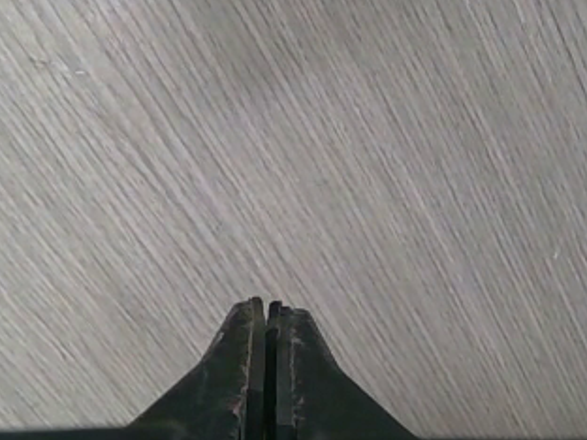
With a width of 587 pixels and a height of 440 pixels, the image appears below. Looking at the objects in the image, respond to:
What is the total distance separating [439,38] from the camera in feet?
0.754

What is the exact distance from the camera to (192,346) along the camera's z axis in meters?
0.266

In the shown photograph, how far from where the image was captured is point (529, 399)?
0.288m

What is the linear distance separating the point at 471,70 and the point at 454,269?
0.071m

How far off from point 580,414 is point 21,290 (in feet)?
0.719

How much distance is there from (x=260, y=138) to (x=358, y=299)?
2.74 inches

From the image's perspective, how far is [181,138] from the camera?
0.235 meters

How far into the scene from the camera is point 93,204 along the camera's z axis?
0.242 m

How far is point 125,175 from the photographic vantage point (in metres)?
0.239

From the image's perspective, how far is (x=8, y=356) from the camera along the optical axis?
26.2 cm

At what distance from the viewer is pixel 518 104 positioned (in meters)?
0.240

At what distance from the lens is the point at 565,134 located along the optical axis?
24.5cm

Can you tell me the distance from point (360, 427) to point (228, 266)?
17.5 cm

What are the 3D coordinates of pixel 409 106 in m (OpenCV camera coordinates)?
(0.037, -0.036, 0.237)

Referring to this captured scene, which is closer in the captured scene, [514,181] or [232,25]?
[232,25]

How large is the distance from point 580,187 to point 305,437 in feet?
0.664

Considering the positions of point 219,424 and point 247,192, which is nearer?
point 219,424

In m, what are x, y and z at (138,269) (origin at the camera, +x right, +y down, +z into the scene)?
(-0.053, 0.017, 0.253)

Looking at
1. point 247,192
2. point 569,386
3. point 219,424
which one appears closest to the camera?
point 219,424

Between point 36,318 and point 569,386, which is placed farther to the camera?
point 569,386

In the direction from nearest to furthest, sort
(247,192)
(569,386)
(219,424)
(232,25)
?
(219,424) < (232,25) < (247,192) < (569,386)

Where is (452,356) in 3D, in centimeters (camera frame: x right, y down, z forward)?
(6.0, 5.1, 27.7)
